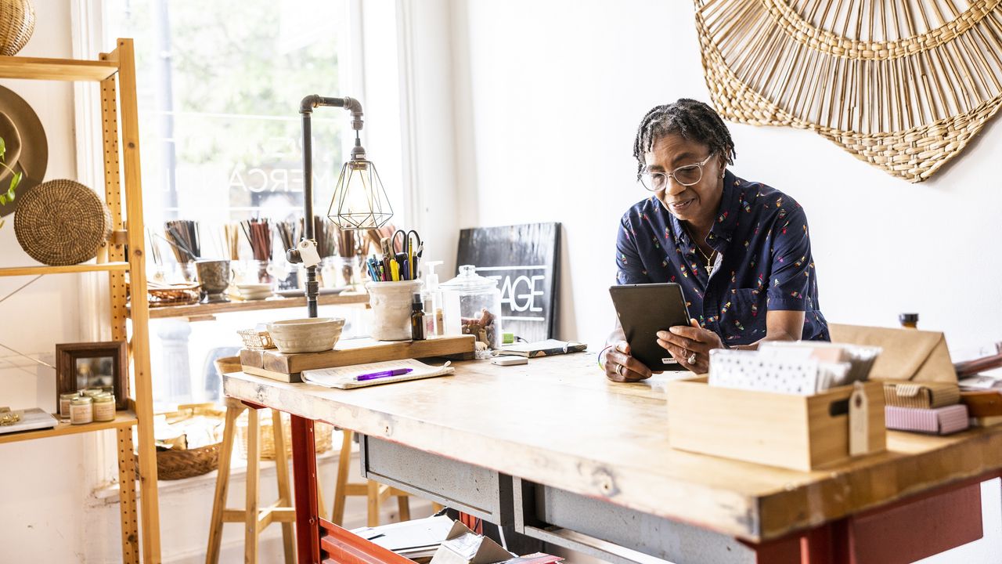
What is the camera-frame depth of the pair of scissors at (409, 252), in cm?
233.2
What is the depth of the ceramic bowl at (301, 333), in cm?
216.2
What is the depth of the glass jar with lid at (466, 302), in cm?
255.3
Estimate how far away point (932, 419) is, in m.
1.264
